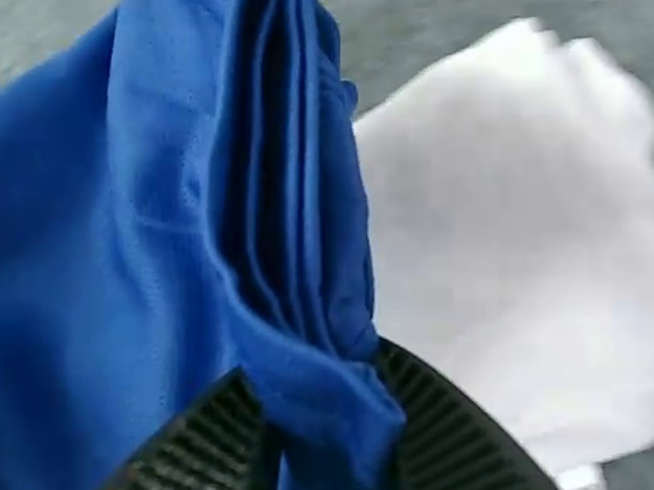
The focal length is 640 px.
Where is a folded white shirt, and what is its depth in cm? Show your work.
Pixel: (527, 263)
Endpoints: (470, 45), (590, 462)
Size in the image = √((590 - 470)² + (462 - 45)²) = 434 px
Physical size ≈ 14.8 cm
Depth = focal length × physical size / size in the image = 640 × 14.8 / 434 = 21.8 cm
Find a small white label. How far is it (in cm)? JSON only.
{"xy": [579, 483], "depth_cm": 21.7}
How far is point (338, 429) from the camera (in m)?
0.108
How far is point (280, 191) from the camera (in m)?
0.110
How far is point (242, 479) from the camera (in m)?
0.094
